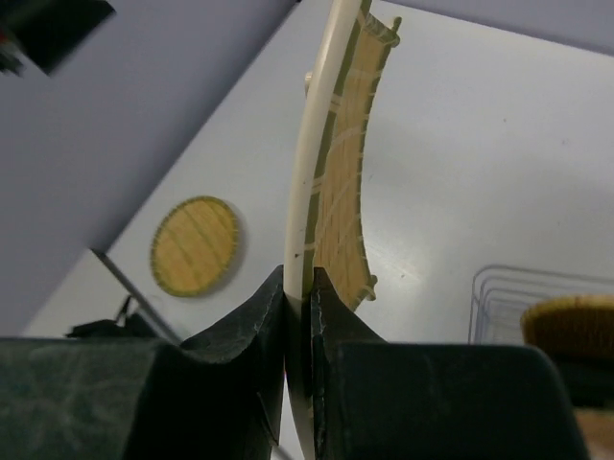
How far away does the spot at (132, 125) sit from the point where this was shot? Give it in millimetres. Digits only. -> 693
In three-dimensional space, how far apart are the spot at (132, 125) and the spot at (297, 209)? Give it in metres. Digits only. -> 0.691
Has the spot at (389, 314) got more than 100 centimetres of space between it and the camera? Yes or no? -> No.
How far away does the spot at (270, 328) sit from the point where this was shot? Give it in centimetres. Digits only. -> 8.5
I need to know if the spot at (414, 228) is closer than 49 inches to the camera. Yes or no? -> Yes.
